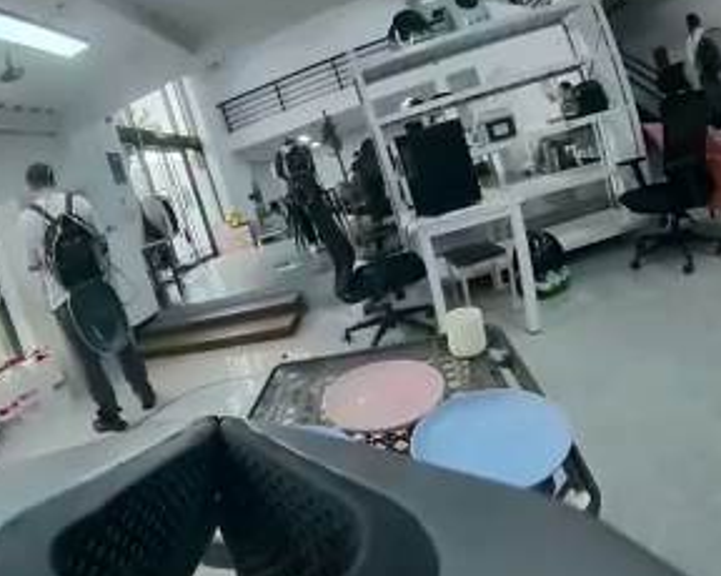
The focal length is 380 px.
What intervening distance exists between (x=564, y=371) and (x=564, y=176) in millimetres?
1826

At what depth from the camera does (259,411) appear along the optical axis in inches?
34.57

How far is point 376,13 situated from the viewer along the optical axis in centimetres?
639.5

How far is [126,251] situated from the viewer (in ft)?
11.45

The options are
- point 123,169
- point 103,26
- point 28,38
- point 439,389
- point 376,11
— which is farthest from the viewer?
point 376,11

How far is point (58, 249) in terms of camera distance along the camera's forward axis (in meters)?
1.76

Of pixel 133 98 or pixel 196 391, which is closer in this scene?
pixel 196 391

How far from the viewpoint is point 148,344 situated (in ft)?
10.71

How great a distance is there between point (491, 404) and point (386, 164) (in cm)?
227.1

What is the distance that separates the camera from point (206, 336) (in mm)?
3202

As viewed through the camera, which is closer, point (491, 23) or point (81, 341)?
point (81, 341)

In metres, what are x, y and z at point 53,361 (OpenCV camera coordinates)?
(-2.349, 0.679, 2.336)

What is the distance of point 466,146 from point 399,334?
4.053 ft

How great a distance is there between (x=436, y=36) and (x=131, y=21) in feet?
7.56

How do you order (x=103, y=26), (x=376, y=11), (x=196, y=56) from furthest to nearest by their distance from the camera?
(x=376, y=11) > (x=196, y=56) > (x=103, y=26)

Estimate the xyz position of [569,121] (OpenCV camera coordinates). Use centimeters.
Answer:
(159.2, -113.7, 265.4)

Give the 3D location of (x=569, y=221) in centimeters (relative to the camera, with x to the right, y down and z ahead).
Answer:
(185.2, -52.7, 334.2)

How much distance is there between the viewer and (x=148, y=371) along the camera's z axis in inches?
113.78

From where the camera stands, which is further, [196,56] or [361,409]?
[196,56]

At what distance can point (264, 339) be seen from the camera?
120.74 inches

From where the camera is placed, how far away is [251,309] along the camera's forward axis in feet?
11.08

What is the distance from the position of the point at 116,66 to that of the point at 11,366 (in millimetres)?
2908

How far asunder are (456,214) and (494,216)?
192 millimetres
